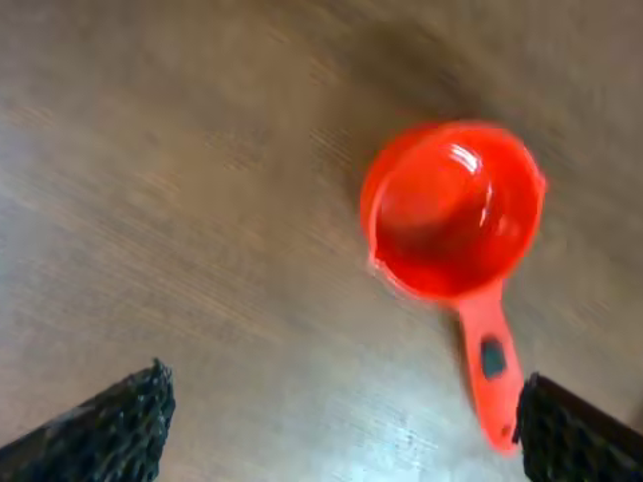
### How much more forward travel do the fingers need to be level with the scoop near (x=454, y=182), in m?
0.083 m

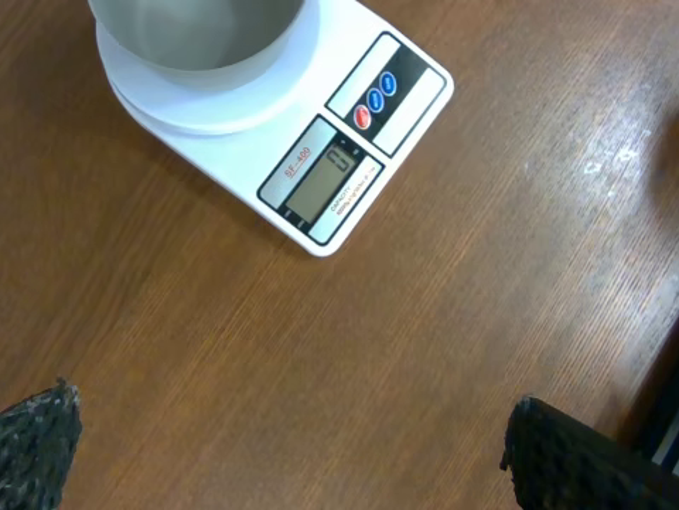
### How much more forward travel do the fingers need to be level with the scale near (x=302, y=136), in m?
0.228 m

